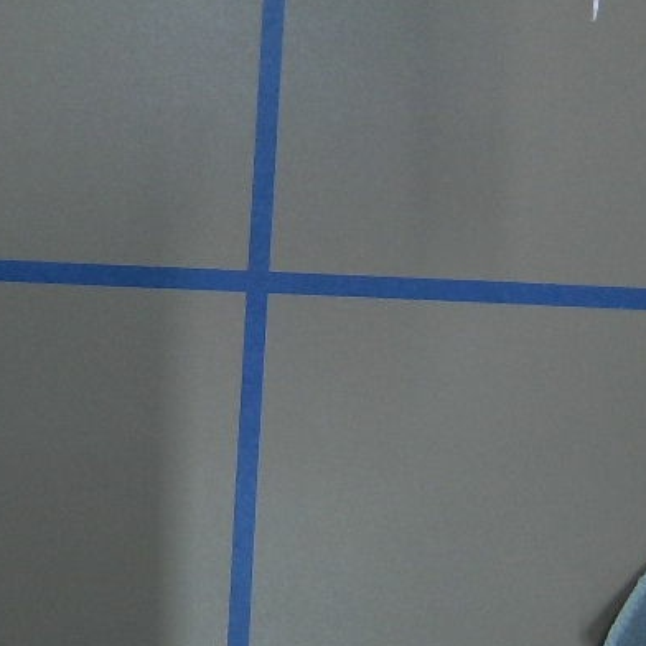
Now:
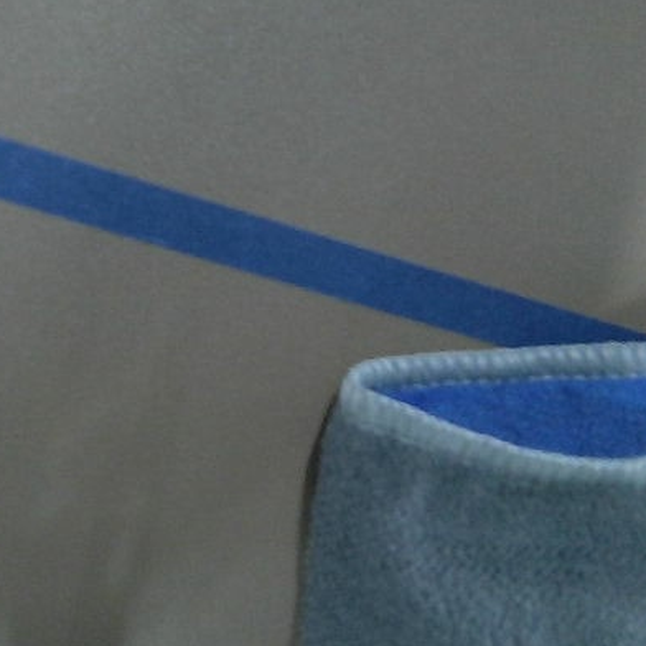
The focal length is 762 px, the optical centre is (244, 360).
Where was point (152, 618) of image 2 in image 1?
out of view
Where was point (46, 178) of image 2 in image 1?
[575, 294]
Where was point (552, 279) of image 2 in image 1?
out of view
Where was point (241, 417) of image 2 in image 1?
out of view
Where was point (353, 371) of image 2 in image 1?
out of view
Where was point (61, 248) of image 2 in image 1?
[585, 318]
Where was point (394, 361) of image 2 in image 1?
out of view
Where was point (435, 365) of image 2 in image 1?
out of view
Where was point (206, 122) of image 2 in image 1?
[630, 259]
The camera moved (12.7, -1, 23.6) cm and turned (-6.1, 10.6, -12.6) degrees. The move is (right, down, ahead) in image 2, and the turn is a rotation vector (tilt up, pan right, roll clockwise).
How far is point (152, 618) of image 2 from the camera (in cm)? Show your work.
In image 1: out of view, so can't triangulate
Estimated depth ≈ 14.5 cm
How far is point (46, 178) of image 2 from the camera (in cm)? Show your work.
In image 1: (575, 294)
Lens distortion: small
Without the rotation = (575, 294) rotated by (6.1, -10.6, 12.6) degrees = (436, 274)
Parallax in x = 436 − 46 = 390 px
Pixels from centre = 436 − 244 = 192 px
Depth = (focal length × move right − pixels from centre × move ahead) ÷ parallax = (762 × 12.7 − 192 × 23.6) ÷ 390 = (9677.4 − 4531.2) ÷ 390 = 5146.2 ÷ 390 = 13.2 cm
